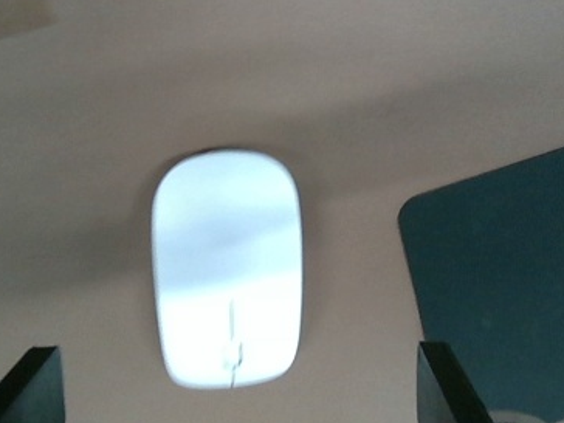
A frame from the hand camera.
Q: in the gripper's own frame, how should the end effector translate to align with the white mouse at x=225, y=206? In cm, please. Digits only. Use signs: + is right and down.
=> [-1.2, -2.4]
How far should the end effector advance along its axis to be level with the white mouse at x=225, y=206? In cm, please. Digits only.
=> 8.0
